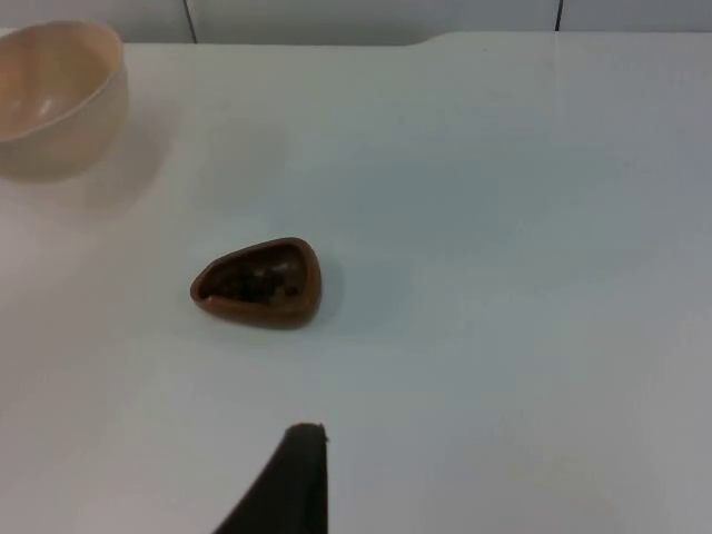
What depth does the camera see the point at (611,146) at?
Around 23.1 in.
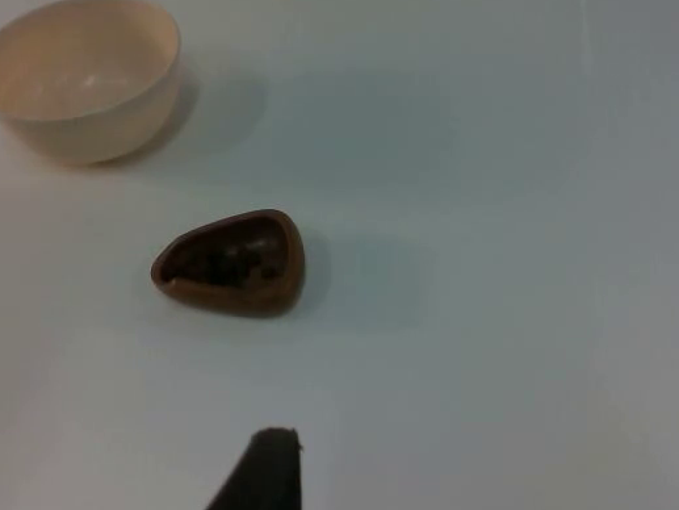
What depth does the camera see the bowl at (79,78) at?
Around 24.7 in.
